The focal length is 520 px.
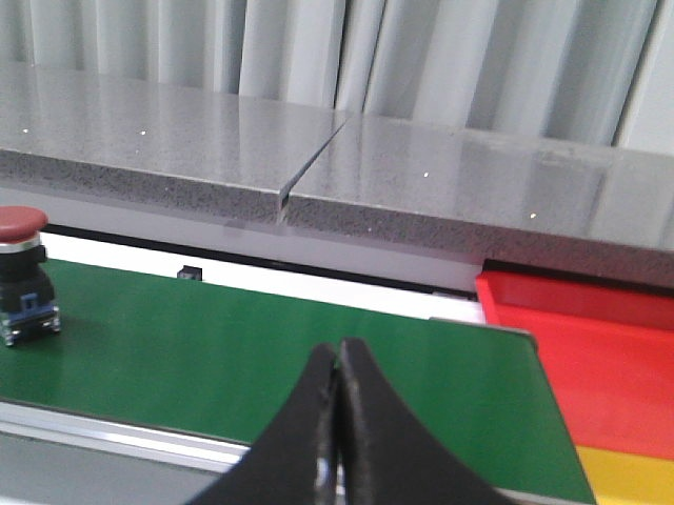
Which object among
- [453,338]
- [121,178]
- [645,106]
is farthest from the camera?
[645,106]

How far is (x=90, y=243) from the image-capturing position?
0.60 meters

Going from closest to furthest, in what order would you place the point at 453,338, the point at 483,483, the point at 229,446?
the point at 483,483 → the point at 229,446 → the point at 453,338

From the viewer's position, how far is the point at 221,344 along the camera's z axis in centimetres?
33.1

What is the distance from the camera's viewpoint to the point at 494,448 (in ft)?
0.90

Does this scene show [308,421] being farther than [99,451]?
No

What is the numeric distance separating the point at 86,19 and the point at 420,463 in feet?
4.41

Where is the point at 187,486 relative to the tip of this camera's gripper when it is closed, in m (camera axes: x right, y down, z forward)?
(-0.079, 0.096, 0.155)

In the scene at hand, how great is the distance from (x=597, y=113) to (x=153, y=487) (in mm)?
1098

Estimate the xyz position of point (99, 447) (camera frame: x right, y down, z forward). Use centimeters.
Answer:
(-12.0, 10.6, 26.7)

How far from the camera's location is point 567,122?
1116 millimetres

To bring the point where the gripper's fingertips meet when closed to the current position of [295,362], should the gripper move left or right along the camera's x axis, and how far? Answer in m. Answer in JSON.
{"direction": "left", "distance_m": 0.027}

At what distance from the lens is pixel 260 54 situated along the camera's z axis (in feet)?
3.77

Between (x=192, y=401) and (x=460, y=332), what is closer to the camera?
(x=192, y=401)

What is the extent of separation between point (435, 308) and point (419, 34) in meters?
0.77

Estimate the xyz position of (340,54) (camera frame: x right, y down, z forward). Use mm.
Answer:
(15, -406, 1135)

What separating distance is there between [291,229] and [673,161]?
823 mm

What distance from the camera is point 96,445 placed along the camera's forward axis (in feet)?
0.88

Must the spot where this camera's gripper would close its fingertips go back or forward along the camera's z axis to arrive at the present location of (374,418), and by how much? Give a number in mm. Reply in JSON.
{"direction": "back", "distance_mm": 37}

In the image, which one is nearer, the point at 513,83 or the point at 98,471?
the point at 98,471

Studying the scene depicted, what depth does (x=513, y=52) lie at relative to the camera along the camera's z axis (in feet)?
3.55

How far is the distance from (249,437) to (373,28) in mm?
999

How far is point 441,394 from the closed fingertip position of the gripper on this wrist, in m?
0.21

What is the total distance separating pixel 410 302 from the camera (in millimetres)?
553

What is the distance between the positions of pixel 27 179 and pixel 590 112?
1.03 m

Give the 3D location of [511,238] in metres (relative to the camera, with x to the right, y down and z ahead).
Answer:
(0.178, -0.002, 0.523)

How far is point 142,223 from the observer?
23.34 inches
